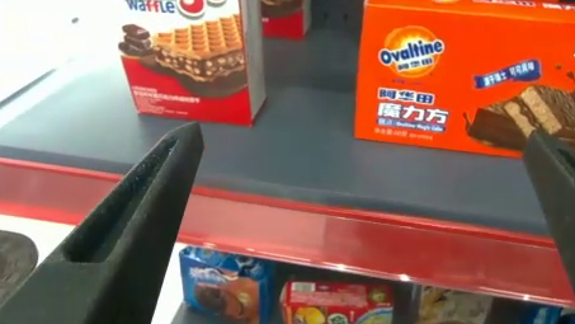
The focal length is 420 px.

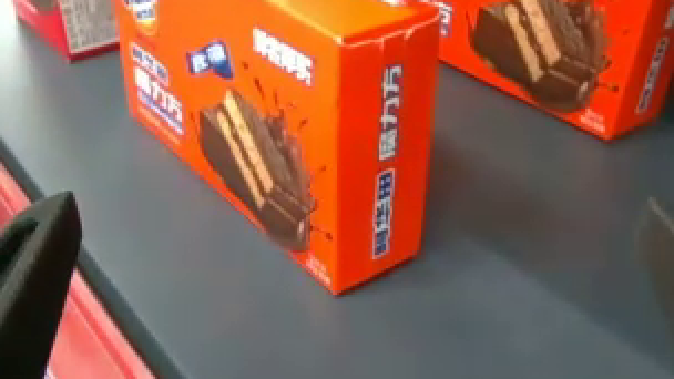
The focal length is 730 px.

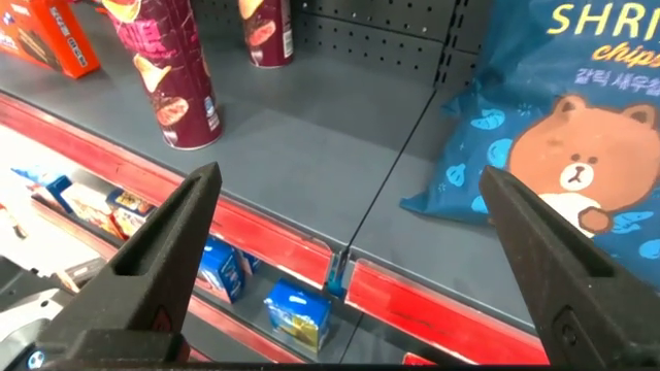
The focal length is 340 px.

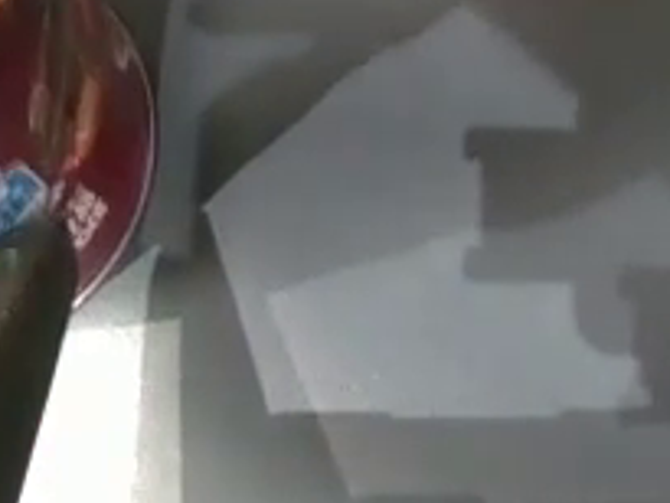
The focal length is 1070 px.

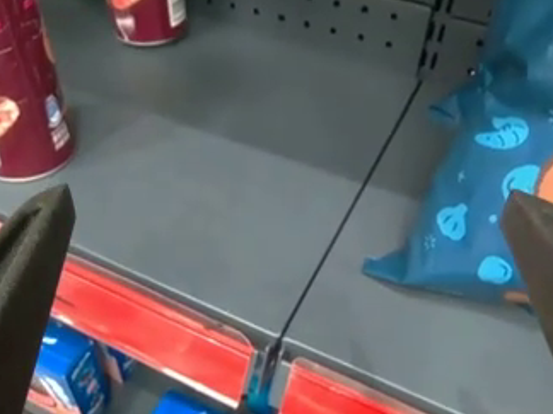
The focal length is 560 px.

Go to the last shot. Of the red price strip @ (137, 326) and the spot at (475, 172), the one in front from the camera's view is the spot at (475, 172).
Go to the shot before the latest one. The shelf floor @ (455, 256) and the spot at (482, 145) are 2 centimeters apart.
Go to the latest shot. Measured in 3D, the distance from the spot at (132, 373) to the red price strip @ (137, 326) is 38 centimeters.
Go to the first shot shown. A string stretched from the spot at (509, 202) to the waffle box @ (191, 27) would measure 24 centimeters.
